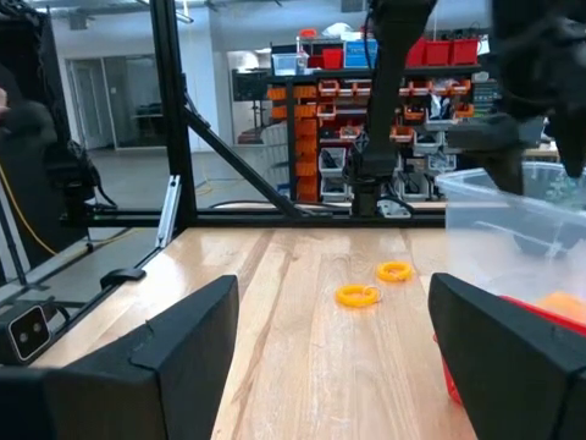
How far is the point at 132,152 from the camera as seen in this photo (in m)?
4.676

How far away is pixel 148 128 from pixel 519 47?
187.19 inches

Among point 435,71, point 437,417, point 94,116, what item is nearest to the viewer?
point 437,417

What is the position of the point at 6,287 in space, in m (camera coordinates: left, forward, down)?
(1.773, 2.417, 0.420)

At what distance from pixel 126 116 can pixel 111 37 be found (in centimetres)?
87.5

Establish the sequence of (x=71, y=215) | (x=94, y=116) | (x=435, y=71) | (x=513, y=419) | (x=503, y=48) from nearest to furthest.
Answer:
(x=513, y=419), (x=503, y=48), (x=71, y=215), (x=435, y=71), (x=94, y=116)

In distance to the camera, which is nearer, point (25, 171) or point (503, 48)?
point (503, 48)

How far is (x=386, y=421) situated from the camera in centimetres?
31.4

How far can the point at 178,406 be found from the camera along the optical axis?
67 millimetres

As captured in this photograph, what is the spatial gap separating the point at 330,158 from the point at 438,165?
0.639 metres

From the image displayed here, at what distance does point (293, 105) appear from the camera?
2636 millimetres

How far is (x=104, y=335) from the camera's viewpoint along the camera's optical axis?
443 mm

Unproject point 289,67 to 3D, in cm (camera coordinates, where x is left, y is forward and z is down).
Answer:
(2.0, 258.4, -99.3)

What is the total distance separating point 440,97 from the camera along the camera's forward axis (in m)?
2.058

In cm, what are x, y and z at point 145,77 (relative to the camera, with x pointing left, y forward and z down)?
(168.0, 449.7, -162.3)

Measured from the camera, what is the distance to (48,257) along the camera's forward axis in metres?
2.730

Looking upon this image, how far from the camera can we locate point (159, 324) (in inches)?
2.92

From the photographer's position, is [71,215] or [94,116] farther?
[94,116]

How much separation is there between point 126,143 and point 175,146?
14.228 feet

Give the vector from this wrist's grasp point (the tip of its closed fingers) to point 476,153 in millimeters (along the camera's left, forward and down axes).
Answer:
(-157, 249, -80)

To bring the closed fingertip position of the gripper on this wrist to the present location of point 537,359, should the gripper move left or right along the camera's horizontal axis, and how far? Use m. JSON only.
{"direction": "right", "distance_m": 0.030}

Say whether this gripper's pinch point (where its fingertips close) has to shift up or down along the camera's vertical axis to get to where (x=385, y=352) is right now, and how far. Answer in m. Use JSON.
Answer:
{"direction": "down", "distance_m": 0.115}

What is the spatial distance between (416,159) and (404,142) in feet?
0.400

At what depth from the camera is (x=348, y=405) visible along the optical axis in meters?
0.331

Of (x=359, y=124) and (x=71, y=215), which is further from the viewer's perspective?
(x=359, y=124)

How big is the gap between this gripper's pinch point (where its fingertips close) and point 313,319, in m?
0.366

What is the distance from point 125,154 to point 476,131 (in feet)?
16.182
